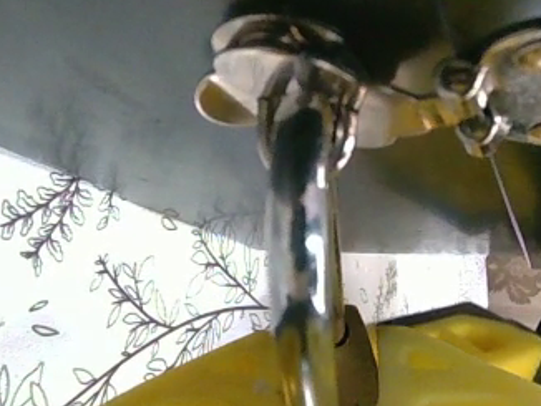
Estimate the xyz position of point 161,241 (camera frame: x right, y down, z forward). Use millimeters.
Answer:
(-23, 8, 140)

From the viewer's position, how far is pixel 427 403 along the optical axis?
7.1cm

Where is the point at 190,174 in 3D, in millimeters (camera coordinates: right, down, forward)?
(-14, -5, 113)

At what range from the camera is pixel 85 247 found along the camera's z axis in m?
0.120

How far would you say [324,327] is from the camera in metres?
0.065

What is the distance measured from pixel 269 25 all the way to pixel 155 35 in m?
0.013

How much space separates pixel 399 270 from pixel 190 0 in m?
0.260

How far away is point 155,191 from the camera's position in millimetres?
123

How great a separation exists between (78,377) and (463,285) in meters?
0.386

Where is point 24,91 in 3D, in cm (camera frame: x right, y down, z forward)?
(-3.1, -1.4, 8.3)

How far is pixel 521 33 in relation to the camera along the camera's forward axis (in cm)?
6.2

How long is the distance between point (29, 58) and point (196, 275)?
0.278 feet

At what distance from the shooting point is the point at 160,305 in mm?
140

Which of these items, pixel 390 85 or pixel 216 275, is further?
pixel 216 275

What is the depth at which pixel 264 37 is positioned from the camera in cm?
6.5

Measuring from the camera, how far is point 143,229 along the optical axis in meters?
0.134

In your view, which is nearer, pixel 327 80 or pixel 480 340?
pixel 327 80

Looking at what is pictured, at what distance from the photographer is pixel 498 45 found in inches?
2.51

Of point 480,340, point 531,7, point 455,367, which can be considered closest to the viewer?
point 531,7

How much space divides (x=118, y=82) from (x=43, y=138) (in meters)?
0.025

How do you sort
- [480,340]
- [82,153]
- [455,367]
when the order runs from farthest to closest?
1. [480,340]
2. [82,153]
3. [455,367]

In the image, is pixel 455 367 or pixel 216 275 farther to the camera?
pixel 216 275
